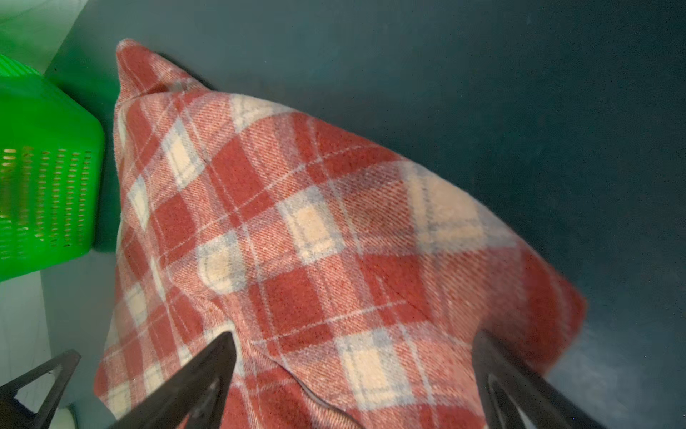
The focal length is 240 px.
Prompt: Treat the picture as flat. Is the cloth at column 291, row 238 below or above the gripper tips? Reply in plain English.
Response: The cloth at column 291, row 238 appears above the gripper tips in the picture.

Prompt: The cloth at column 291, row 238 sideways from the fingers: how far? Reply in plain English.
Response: The arm's lateral step to align the jaws with the cloth is 3.5cm to the left.

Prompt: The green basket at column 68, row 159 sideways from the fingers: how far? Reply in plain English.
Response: The arm's lateral step to align the jaws with the green basket is 34.1cm to the left.

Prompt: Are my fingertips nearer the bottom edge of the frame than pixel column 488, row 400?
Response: No.

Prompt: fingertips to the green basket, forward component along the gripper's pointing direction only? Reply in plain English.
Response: Projected onto the approach axis, the distance from the fingertips to the green basket comes to 22.9cm.

